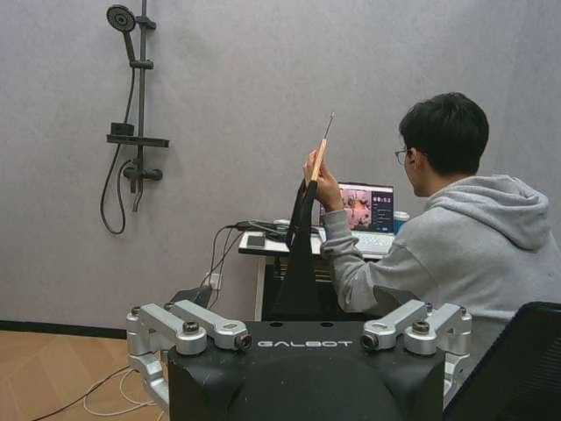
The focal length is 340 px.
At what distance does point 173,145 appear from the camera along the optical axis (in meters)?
1.785

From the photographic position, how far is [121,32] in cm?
154.0

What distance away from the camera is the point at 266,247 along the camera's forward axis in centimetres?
134.3

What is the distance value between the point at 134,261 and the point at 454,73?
195.3 cm

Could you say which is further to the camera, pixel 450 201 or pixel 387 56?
pixel 387 56

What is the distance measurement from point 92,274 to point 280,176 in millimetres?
1181

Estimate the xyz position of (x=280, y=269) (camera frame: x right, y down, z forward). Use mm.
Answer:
(20, 227, 1371)

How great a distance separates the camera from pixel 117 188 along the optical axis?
1819 mm

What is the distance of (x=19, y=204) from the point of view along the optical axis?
1835 millimetres

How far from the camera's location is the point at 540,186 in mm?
1473

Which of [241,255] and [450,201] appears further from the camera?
[241,255]

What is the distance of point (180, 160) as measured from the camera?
70.78 inches

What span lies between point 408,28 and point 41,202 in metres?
2.105

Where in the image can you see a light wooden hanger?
(318, 158)

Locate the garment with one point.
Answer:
(296, 262)

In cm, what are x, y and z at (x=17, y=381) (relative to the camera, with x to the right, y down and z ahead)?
(-118.4, 77.1, 156.3)

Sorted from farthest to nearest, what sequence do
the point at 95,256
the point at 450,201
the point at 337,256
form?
the point at 95,256
the point at 337,256
the point at 450,201

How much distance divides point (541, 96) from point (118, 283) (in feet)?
7.549

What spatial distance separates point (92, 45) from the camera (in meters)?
1.699
